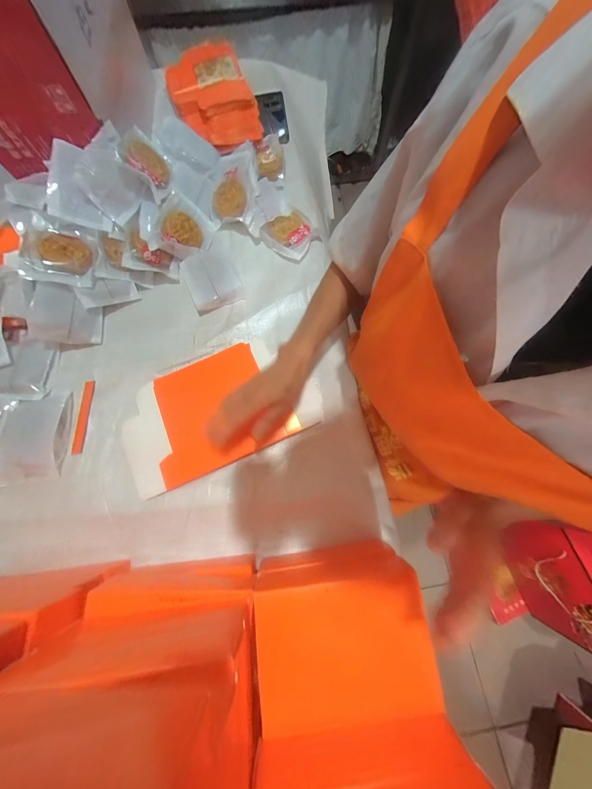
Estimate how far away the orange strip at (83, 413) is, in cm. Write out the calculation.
Edge pixels: (90, 381), (76, 455)
Real size ≈ 12.1 cm
Apparent size = √((90 - 76)² + (455 - 381)²) = 75 px
Focal length ≈ 250 px
Distance from the camera = focal length × real size / apparent size = 250 × 12.1 / 75 = 40.3 cm
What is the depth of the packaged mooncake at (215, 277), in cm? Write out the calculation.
Edge pixels: (200, 252), (223, 306)
Real size ≈ 10.8 cm
Apparent size = √((223 - 200)² + (306 - 252)²) = 59 px
Distance from the camera = focal length × real size / apparent size = 250 × 10.8 / 59 = 45.8 cm
